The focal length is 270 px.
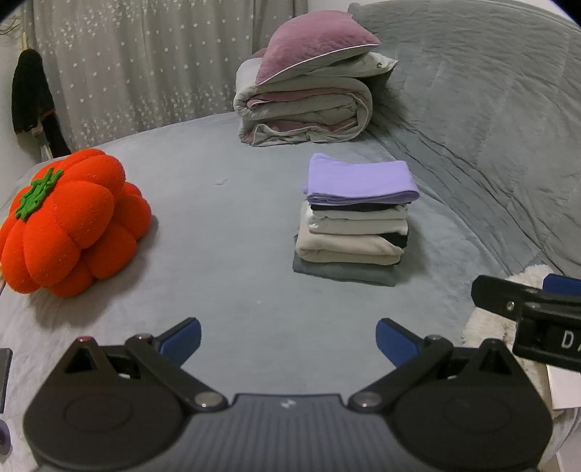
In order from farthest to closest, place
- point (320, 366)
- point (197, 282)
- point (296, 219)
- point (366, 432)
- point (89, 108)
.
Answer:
point (89, 108), point (296, 219), point (197, 282), point (320, 366), point (366, 432)

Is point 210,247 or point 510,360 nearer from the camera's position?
point 510,360

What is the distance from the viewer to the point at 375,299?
1.505 feet

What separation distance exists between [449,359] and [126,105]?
2457 millimetres

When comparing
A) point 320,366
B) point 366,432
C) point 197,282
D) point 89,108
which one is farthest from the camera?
point 89,108

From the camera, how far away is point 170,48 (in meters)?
1.500

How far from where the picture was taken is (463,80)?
0.523m

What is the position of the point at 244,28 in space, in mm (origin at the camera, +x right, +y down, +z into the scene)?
(-342, -1773, 1544)

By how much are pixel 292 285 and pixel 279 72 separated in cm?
65.3

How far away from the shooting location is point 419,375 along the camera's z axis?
6.6cm

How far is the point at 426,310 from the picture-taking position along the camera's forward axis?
1.419ft

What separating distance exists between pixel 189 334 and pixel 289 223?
50.5 cm

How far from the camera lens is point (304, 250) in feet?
1.548

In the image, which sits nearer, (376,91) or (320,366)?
(320,366)

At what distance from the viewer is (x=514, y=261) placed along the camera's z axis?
0.438 m

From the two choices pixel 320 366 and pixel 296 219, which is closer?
pixel 320 366

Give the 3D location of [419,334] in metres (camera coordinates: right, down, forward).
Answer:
(0.218, 0.132, 0.402)

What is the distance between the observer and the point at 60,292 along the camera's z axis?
0.441 m

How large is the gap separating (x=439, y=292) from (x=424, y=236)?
0.502 ft

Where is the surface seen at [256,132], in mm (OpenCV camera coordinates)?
(-114, -440, 896)

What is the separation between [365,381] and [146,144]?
4.121 feet

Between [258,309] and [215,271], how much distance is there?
0.412 feet

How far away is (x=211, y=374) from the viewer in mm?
373
